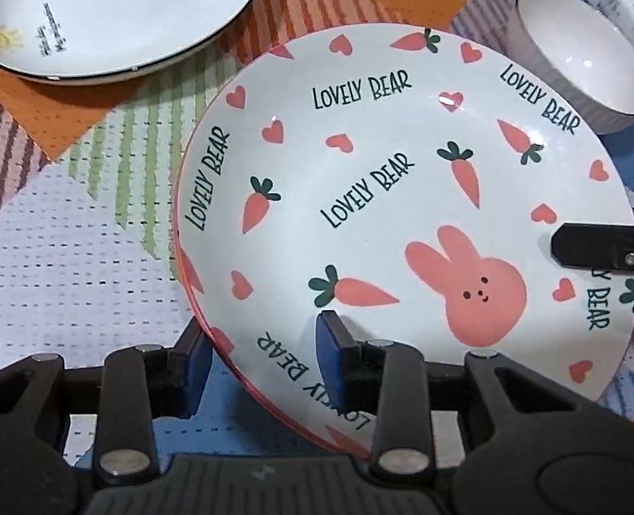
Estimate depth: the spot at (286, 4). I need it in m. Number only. 0.305
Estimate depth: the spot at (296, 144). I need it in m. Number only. 0.196
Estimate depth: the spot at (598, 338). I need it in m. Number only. 0.171
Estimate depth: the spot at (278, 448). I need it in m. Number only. 0.199
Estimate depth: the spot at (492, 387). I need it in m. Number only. 0.085
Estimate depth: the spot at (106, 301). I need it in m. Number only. 0.209
